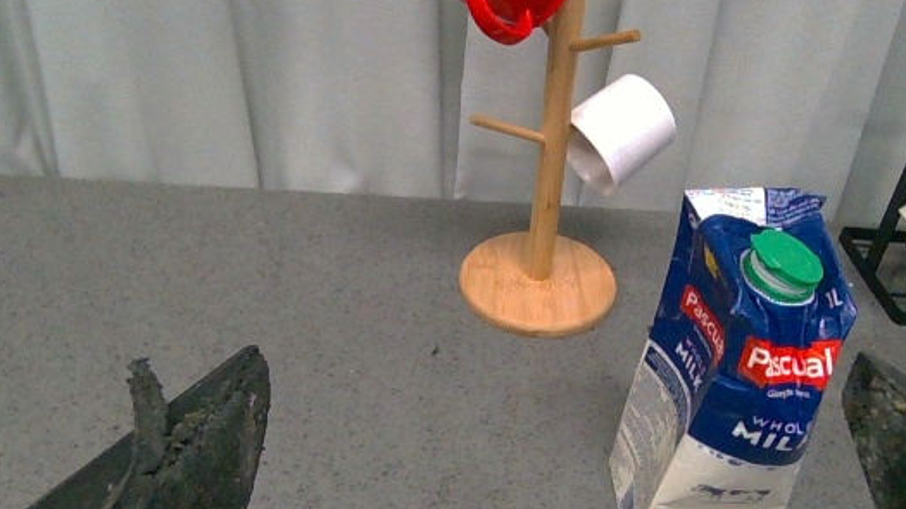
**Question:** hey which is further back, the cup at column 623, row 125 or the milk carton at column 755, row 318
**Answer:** cup

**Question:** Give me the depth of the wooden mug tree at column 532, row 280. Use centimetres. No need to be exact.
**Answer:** 57

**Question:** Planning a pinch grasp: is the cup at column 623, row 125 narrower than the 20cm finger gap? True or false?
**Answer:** true

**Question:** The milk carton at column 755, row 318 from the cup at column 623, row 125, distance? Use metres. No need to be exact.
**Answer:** 0.25

